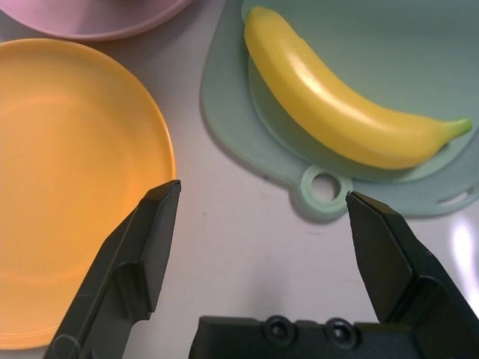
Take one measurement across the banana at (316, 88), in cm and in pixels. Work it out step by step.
Real size ≈ 13.6 cm
Edges: (248, 50), (434, 153)
Apparent size = √((434 − 248)² + (153 − 50)²) = 213 px
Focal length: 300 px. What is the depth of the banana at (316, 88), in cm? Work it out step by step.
Distance from the camera = focal length × real size ÷ apparent size = 300 × 13.6 ÷ 213 = 19.2 cm
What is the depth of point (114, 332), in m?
0.076
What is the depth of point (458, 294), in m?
0.072
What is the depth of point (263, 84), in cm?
20.9
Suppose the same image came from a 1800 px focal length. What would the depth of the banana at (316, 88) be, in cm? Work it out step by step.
Distance from the camera = focal length × real size ÷ apparent size = 1800 × 13.6 ÷ 213 = 114.9 cm
